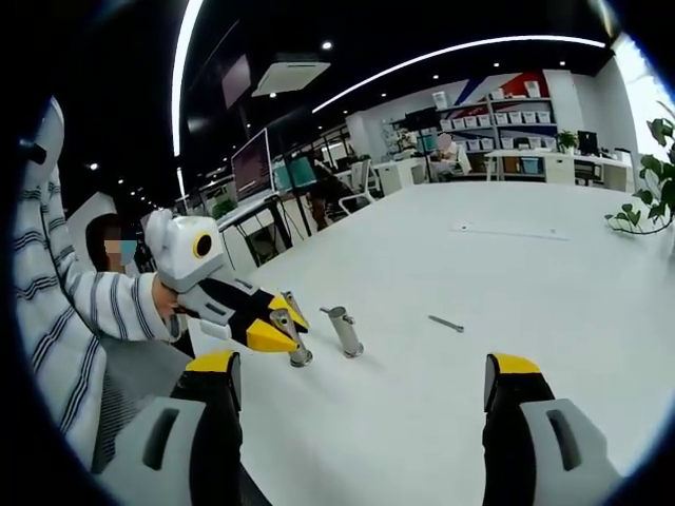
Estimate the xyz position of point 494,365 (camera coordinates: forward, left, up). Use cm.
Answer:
(8.2, -6.8, -5.1)

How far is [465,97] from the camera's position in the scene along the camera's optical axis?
3.61 meters

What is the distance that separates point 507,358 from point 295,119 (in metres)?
2.09

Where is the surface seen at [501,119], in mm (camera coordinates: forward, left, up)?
(3173, -3086, 2860)

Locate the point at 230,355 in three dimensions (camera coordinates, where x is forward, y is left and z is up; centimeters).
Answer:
(9.7, 6.4, -5.1)

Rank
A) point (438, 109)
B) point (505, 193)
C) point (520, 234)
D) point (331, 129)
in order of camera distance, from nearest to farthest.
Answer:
point (520, 234), point (505, 193), point (438, 109), point (331, 129)

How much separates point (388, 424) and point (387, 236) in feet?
1.48

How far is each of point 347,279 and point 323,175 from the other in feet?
5.79

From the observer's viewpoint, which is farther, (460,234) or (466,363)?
(460,234)

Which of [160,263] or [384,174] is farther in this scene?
[384,174]

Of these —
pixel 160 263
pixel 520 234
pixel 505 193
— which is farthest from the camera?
pixel 505 193

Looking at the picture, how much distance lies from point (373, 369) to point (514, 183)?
947 millimetres

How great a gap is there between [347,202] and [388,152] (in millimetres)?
3970

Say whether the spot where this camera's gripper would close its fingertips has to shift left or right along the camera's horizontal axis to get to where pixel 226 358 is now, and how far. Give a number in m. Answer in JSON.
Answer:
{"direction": "left", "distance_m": 0.068}

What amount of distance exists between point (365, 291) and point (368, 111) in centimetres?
637.5

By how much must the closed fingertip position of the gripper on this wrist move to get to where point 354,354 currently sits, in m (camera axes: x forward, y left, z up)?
(0.117, 0.000, -0.050)

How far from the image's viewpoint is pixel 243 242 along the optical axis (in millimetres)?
1757

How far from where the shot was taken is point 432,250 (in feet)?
1.39

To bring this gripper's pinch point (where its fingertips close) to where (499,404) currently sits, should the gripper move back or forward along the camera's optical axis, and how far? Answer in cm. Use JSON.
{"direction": "back", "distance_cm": 6.5}

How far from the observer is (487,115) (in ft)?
11.02

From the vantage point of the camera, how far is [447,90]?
148.66 inches

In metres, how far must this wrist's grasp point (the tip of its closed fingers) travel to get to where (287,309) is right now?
0.10

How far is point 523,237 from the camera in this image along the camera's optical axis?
1.165ft

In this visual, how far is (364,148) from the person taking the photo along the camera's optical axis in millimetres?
5452

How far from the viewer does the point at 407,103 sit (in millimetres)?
4496

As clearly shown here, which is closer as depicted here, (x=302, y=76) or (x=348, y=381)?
(x=348, y=381)

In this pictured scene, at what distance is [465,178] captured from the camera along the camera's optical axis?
12.772ft
